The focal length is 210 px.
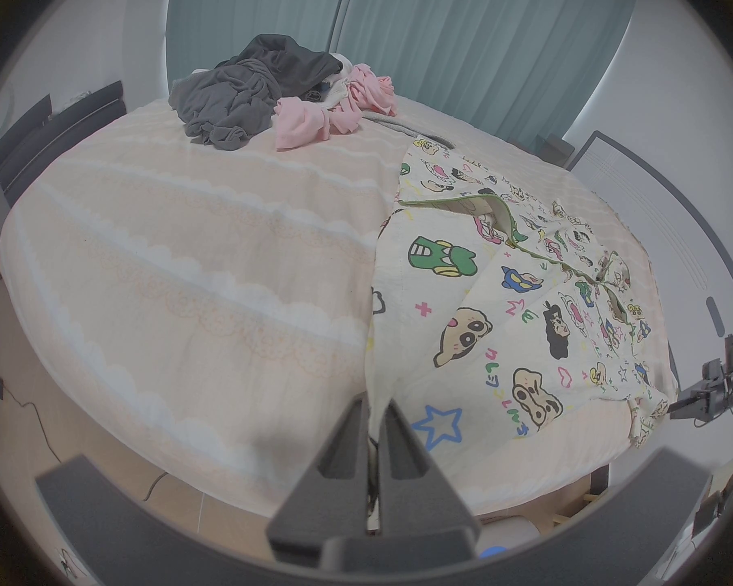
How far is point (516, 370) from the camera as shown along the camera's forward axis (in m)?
0.11

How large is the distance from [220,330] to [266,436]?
58 mm

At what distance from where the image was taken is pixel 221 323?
99 mm

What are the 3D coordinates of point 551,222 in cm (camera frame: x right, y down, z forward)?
(33.9, -12.8, 29.3)

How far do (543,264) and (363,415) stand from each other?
26.5cm

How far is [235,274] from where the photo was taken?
0.376ft

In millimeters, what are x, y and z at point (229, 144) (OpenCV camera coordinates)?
(-163, -173, 187)

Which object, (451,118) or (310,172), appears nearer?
(310,172)

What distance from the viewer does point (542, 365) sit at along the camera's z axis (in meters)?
0.12

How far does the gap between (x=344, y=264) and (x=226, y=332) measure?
82 millimetres

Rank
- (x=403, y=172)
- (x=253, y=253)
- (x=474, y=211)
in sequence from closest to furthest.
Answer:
1. (x=253, y=253)
2. (x=474, y=211)
3. (x=403, y=172)

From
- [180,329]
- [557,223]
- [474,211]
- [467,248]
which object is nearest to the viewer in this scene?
[180,329]

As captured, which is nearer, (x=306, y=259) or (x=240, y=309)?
(x=240, y=309)

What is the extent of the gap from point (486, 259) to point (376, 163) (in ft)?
0.58

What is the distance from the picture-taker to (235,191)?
0.15m

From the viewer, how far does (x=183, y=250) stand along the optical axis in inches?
4.44

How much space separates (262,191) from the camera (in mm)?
160

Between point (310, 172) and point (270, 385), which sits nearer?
point (270, 385)

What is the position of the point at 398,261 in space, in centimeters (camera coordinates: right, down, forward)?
(2.0, -1.9, 13.0)

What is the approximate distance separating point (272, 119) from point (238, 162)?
167mm

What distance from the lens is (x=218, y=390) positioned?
0.277 ft

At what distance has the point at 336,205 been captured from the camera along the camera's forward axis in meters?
0.17

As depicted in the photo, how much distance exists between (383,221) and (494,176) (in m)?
0.34
